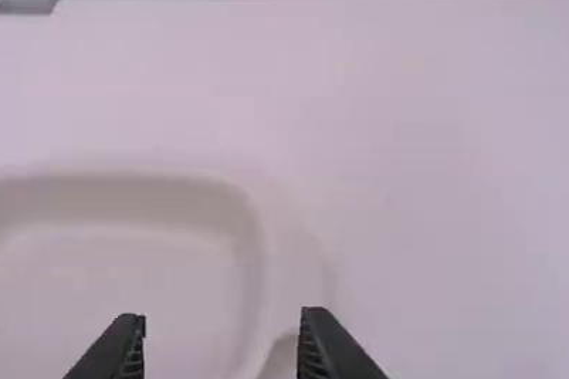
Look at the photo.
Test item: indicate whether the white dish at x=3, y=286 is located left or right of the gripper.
left

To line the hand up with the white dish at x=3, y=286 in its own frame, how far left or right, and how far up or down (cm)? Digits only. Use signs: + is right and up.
(-12.5, -14.0)

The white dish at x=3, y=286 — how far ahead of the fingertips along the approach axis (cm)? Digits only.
17.5

